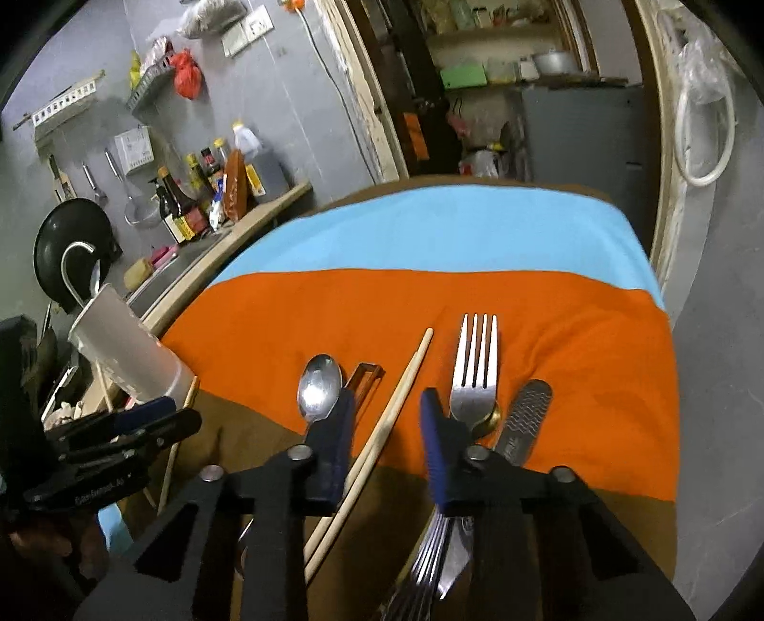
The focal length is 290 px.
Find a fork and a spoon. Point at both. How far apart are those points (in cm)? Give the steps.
Fork: at (472, 367), depth ≈ 15.7 cm
Spoon: at (319, 389), depth ≈ 17.3 cm
Offset in the image plane ≈ 9.0 cm
Depth offset = 17.3 − 15.7 = 1.6 cm
Distance = √(offset in the image plane² + depth offset²) = √(9.0² + 1.6²) = 9.1 cm
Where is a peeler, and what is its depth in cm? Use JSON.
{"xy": [365, 378], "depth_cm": 17.8}
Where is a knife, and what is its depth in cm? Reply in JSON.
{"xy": [525, 420], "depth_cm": 13.0}
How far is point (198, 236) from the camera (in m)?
0.728
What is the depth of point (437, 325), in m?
0.192
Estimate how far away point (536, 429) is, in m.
0.125
